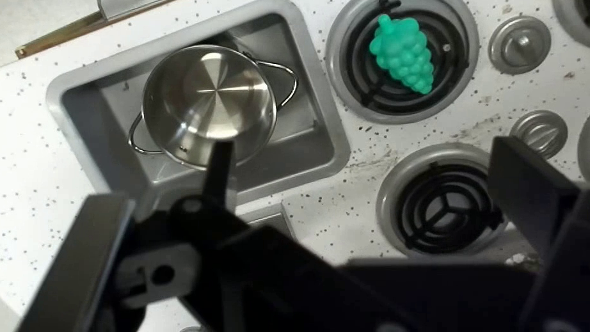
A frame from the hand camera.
**What does the steel pot measure across?
1: 0.070 meters
2: 0.129 meters**
2

